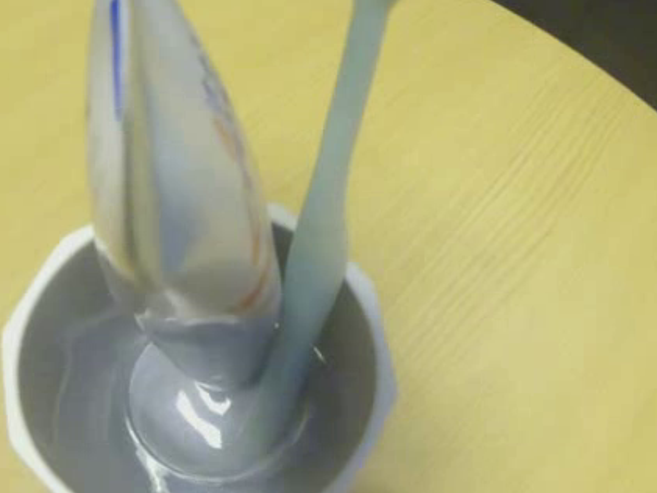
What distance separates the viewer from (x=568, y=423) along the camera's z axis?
206 millimetres

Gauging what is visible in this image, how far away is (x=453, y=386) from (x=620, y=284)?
0.407ft

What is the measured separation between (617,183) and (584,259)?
79mm

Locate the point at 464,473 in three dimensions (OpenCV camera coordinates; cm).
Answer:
(6.3, 10.7, 19.0)

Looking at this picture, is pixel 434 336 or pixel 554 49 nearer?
pixel 434 336

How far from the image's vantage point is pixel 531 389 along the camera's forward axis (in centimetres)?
21.2

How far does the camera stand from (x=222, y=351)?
0.324 feet

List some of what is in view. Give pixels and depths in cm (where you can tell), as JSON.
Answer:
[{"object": "pale toothbrush", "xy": [348, 111], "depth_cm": 8.9}, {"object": "cup", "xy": [49, 342], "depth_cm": 9.8}, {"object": "tube", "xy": [174, 172]}]

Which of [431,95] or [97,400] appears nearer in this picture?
[97,400]

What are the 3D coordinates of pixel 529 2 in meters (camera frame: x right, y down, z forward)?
(0.189, -0.248, 0.374)

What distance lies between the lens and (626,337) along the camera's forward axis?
0.755 feet

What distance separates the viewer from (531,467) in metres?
0.195

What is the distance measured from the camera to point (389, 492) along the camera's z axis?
0.182 m

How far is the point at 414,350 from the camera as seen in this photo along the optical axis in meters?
0.211

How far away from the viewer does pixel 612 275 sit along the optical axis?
247mm

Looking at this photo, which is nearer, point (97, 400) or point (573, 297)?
point (97, 400)

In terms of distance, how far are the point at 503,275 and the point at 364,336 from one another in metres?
0.150
